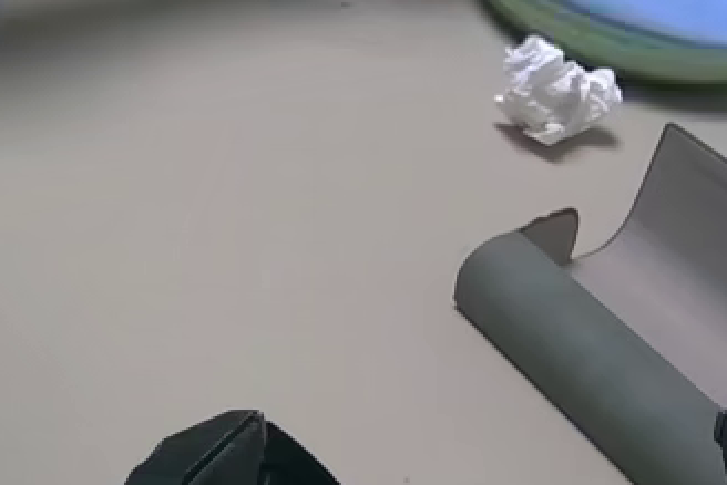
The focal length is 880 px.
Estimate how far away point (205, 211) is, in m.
0.294
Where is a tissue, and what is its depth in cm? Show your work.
Location: (553, 100)
Endpoints: (505, 73), (602, 119)
Span in pixels = sqrt((602 - 505)^2 + (119 - 73)^2) = 107 px
Actual span: about 4.5 cm
Distance = focal length * actual span / span in pixels = 880 * 4.5 / 107 = 37.0 cm
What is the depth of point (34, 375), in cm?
23.0
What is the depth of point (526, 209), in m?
0.337
